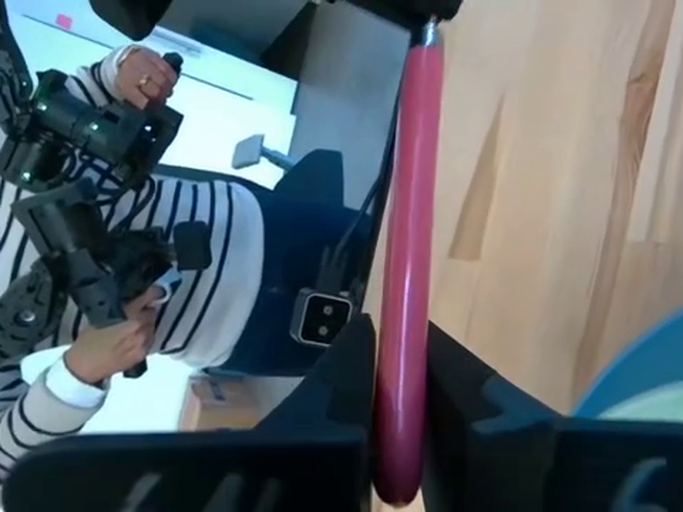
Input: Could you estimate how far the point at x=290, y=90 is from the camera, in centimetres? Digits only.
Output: 216.8
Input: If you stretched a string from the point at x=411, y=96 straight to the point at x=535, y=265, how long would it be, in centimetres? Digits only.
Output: 21.1
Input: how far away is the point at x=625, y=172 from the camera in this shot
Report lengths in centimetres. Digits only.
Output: 23.7
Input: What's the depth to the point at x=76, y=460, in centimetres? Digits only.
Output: 3.5
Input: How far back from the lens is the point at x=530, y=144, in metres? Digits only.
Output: 0.302
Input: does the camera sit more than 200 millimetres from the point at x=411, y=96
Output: nope
